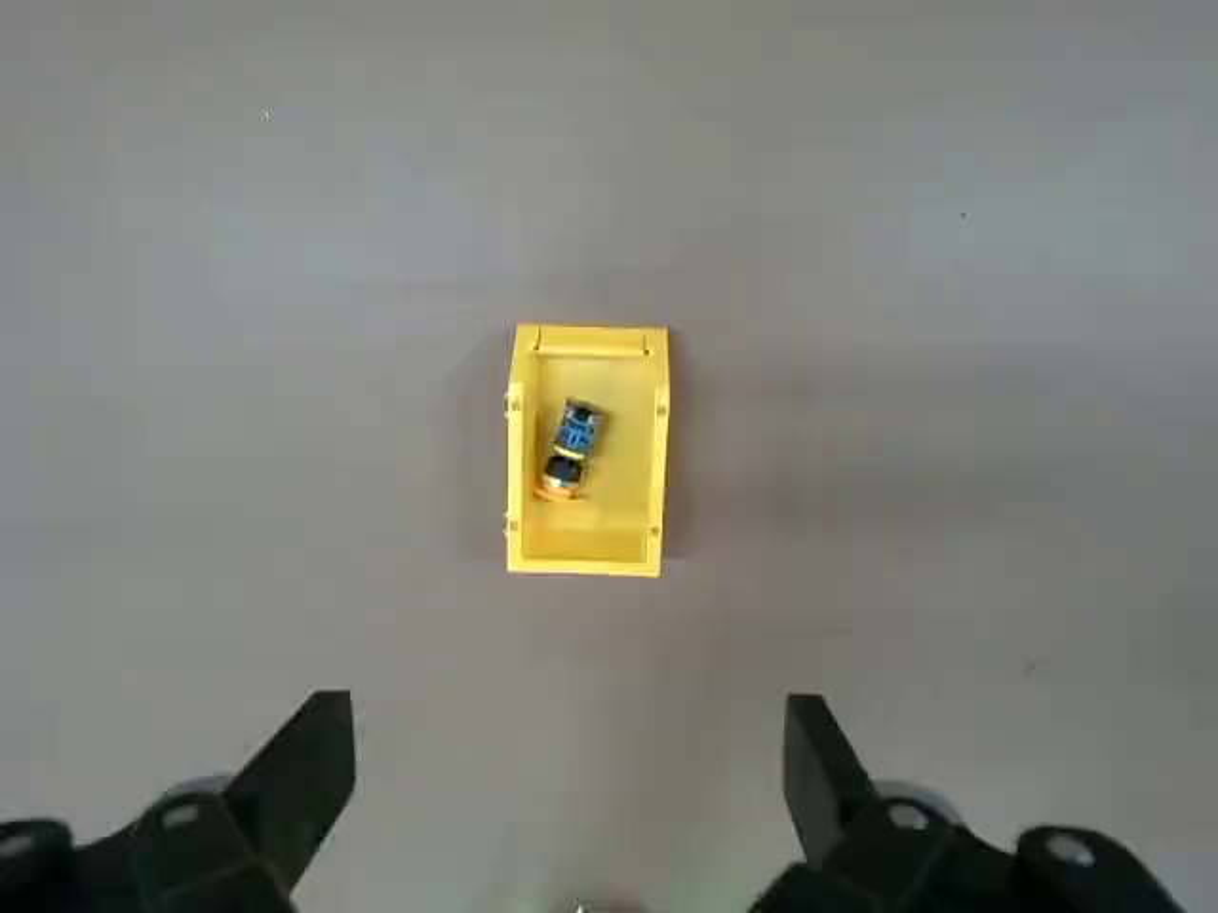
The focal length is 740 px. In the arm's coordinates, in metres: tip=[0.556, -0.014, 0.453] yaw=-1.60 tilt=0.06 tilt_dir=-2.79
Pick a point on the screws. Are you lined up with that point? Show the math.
Screws: pixel (906, 818)
Going straight down, the gripper lands at: (598, 430)
Error right in the image ≈ 0.047 m
Error up in the image ≈ 0.015 m, after correcting for the viewing angle (in raw pixels, the point is below the landing spot)
Image right, in the arm's axes = (cos(yaw), sin(yaw)) = (cos(-1.60), sin(-1.60)) = (-0.029, -1.000)
Image up, in the arm's axes = (-sin(yaw), cos(yaw)) = (1.000, -0.029)
Move = error right · image right + error up · image up = 0.047 · (-0.029, -1.000) + 0.015 · (1.000, -0.029) = (0.014, -0.047) m
New position = tip + move = (0.556, -0.014) + (0.014, -0.047) = (0.570, -0.061) m
Length of the move = √(0.014² + (-0.047)²) = 0.049 m
Lined up (within 0.02 m)? 0.049 ≥ 0.02, so no
